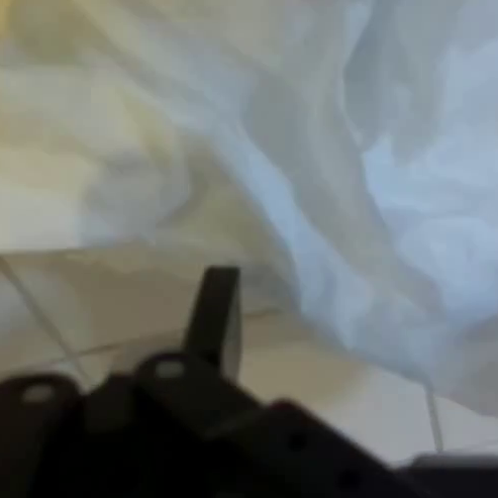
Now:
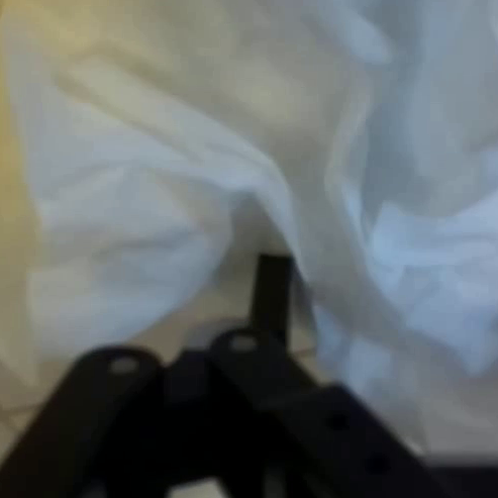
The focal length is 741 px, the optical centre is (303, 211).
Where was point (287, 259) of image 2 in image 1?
moved
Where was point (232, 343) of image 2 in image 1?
on the gripper
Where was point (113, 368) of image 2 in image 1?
on the gripper
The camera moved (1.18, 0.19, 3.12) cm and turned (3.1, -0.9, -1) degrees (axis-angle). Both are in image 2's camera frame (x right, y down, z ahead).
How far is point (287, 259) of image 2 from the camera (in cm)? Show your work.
In image 1: it moved, so can't triangulate
Estimated depth ≈ 15.5 cm
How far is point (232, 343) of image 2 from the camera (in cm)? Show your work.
In image 1: it moves with the camera, so can't triangulate
Estimated depth ≈ 12.1 cm
